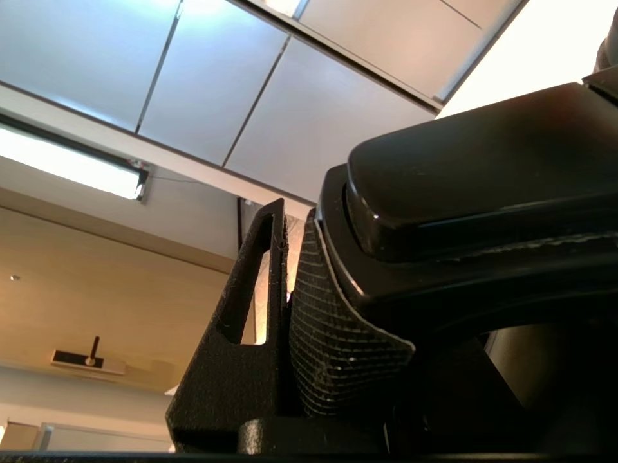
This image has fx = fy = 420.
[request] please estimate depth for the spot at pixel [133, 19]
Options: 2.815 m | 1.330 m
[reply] 1.330 m
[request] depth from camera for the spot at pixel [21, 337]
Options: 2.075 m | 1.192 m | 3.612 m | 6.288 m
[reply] 2.075 m
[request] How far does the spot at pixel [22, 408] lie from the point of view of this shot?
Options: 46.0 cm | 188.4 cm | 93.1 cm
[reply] 188.4 cm
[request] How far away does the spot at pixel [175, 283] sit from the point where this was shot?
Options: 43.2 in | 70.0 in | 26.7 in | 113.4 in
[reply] 113.4 in
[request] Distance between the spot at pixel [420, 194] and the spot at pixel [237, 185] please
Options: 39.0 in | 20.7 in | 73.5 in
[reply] 73.5 in
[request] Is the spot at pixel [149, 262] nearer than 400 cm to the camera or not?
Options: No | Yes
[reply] Yes
